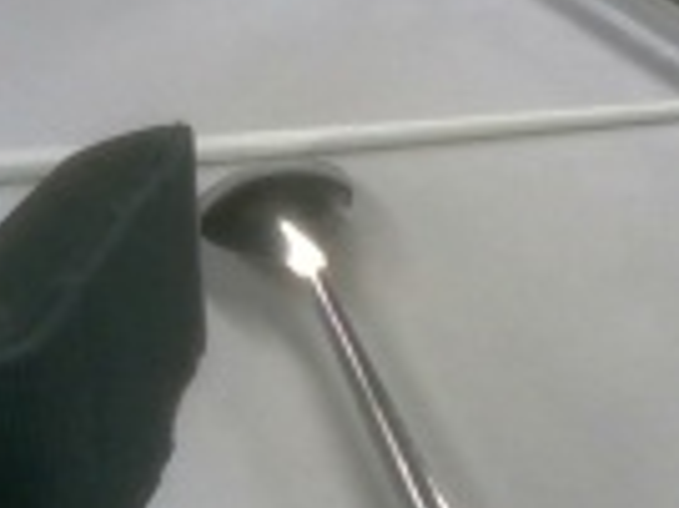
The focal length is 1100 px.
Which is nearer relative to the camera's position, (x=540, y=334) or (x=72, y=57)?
(x=540, y=334)

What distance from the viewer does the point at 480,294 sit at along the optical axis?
23.9cm

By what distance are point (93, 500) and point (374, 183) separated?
0.190 m

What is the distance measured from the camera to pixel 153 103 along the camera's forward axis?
0.965 ft

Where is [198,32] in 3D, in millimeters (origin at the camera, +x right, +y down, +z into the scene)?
(-40, -63, 312)

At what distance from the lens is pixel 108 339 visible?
0.080 m

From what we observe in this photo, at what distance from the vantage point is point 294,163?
27.0 cm

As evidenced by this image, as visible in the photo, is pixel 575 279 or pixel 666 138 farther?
pixel 666 138

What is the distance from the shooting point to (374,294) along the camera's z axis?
24.3 cm

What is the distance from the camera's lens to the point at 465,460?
0.215 meters

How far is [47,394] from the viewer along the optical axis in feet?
0.231

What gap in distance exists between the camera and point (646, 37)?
0.285 m

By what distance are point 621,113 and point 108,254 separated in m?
0.209

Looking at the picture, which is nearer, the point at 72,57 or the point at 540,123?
the point at 540,123

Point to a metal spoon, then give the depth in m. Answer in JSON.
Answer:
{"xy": [394, 445], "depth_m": 0.208}

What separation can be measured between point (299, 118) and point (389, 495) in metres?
0.108

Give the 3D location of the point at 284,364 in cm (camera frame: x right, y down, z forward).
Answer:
(-1.1, 2.2, 23.5)

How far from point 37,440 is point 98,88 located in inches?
9.55
